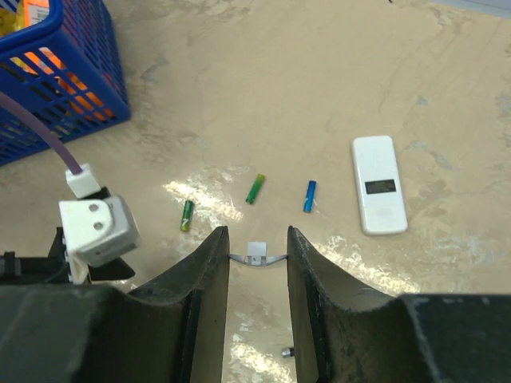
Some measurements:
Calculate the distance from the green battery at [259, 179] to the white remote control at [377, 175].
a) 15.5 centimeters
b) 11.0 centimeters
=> a) 15.5 centimeters
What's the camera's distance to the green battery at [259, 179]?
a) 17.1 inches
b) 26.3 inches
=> a) 17.1 inches
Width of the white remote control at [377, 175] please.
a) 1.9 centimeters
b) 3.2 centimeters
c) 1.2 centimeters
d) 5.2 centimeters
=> d) 5.2 centimeters
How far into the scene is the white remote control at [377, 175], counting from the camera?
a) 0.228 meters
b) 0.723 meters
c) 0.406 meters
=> c) 0.406 meters
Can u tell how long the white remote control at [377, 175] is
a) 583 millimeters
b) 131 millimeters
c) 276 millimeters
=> b) 131 millimeters
